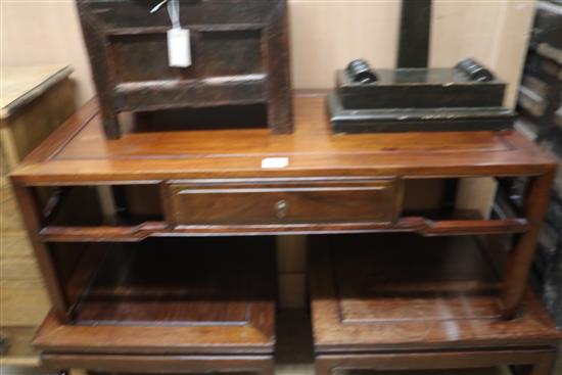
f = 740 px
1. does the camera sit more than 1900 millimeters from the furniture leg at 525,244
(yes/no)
no
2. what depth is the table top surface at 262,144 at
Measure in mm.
I'd estimate 1401 millimeters.
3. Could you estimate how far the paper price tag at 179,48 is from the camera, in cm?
Maybe 135.1 centimeters.
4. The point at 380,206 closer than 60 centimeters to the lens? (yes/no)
no
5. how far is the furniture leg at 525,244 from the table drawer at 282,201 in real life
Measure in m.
Best guess: 0.464 meters.
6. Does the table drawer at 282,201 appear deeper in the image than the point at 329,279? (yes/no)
no
